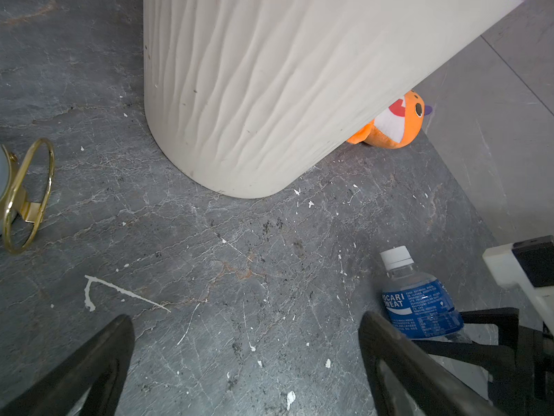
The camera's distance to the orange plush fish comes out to 37.6 cm.
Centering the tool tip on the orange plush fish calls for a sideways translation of 24.2 cm to the right.
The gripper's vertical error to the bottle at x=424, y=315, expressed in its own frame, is 13.8 cm down.
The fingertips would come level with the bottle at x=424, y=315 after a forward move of 11.2 cm.
